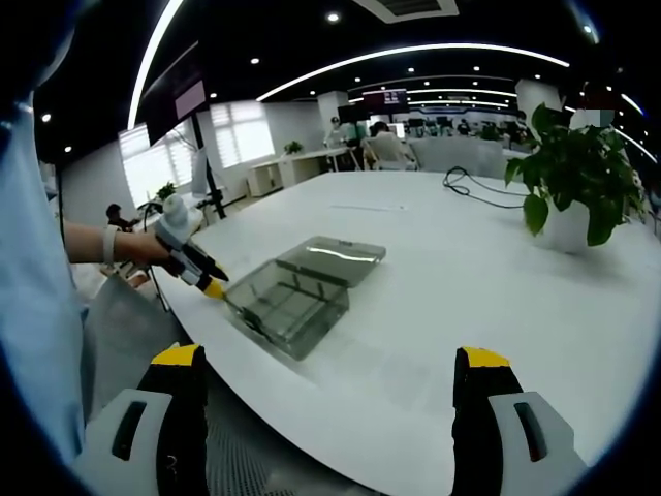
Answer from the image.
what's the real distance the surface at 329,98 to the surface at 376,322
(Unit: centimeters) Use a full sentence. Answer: The vector from the surface at 329,98 to the surface at 376,322 has a length of 584.7 centimeters.
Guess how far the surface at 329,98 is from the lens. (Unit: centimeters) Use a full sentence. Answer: Relative to the camera, the surface at 329,98 sits at a depth of 455.0 centimeters.
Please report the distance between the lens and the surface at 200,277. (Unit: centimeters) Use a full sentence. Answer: Measured from the camera, the surface at 200,277 is 31.8 centimeters away.
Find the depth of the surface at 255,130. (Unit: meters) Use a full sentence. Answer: The distance between the lens and the surface at 255,130 is 4.572 meters.
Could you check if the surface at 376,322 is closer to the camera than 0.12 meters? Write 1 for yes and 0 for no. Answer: 0
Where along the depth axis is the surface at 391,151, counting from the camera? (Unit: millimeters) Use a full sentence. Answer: The range from the camera to the surface at 391,151 is 1912 millimeters.
